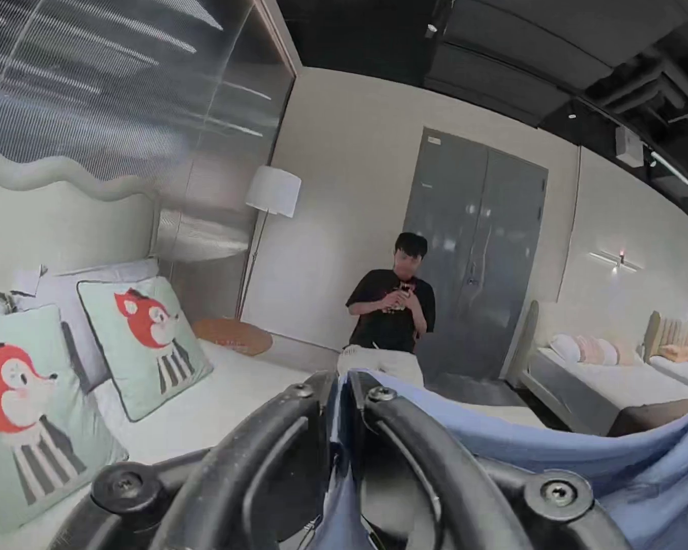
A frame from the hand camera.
**Question:** Compute the depth of the surface at (569, 298) in camera coordinates. Report lengths in feet.
**Answer:** 8.6

**Question:** Compute the depth of the surface at (473, 390) in camera coordinates. Report lengths in feet.
**Answer:** 8.4

**Question:** Compute the depth of the surface at (376, 89) in camera coordinates. Report lengths in feet.
**Answer:** 8.3

